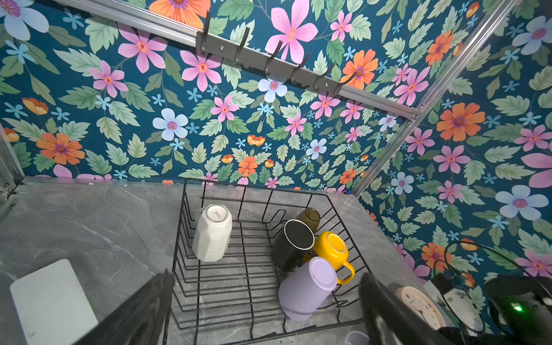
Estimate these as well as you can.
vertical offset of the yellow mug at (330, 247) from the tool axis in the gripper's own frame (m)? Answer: down 0.268 m
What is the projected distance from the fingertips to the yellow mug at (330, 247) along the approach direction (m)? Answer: 0.280 m
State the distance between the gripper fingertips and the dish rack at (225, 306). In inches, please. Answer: 15.3 in
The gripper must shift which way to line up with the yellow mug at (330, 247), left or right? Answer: right
